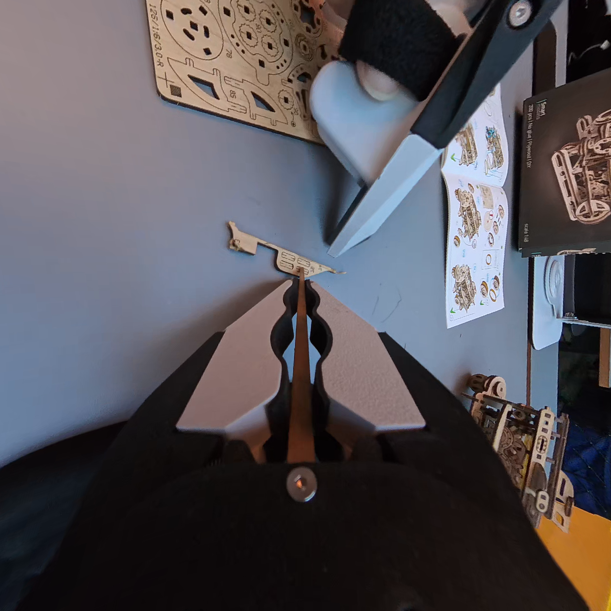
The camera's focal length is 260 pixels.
Comparing point column 564, row 359 with point column 206, row 374, the object at greater depth is point column 564, row 359.
Going straight from point column 587, row 446 to point column 353, row 545 covers 283.3 cm.
The depth of point column 301, row 438 is 8.0 cm.
Between point column 587, row 446 and point column 161, row 473, the one more in the foreground is point column 161, row 473.
Looking through the camera, point column 548, row 293 is about 42.0 cm away.
The photo places point column 353, row 545 at a depth of 4.3 cm.
A string stretched from point column 161, row 473 to point column 564, row 359 would measure 358.0 cm.
